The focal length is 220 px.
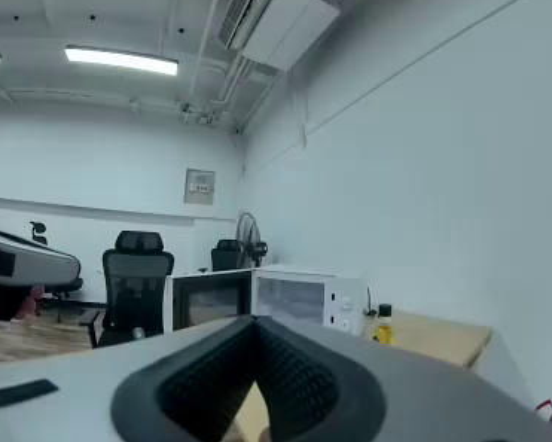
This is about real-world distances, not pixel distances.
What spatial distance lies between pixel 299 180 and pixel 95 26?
9.652 ft

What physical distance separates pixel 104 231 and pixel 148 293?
193.9cm

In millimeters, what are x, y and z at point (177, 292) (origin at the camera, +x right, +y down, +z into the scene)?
(-284, 214, 614)

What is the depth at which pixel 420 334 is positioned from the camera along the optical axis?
30.38 inches

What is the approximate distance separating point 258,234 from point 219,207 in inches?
59.37

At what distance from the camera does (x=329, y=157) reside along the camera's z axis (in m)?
1.742

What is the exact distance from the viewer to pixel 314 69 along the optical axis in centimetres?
195.4

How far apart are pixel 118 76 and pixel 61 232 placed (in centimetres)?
231.1

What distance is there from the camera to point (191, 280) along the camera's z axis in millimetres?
653

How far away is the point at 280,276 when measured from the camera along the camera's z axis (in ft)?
2.721

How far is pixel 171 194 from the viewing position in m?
3.075

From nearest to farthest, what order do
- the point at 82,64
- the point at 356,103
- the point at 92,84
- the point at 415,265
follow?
the point at 415,265 < the point at 356,103 < the point at 82,64 < the point at 92,84

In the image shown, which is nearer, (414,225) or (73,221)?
(414,225)

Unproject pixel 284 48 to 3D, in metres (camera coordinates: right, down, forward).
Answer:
(0.104, -1.567, 1.712)

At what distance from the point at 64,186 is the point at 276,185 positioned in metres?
2.909

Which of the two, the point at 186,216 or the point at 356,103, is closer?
the point at 356,103

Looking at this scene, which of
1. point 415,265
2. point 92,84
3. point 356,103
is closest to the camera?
point 415,265

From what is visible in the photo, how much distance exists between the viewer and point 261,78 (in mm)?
2535

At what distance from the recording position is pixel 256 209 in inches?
116.09

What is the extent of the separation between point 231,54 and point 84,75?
2.136 metres

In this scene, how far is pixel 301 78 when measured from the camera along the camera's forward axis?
85.28 inches

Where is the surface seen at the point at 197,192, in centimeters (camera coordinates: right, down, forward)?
(-119.4, -41.9, 325.1)
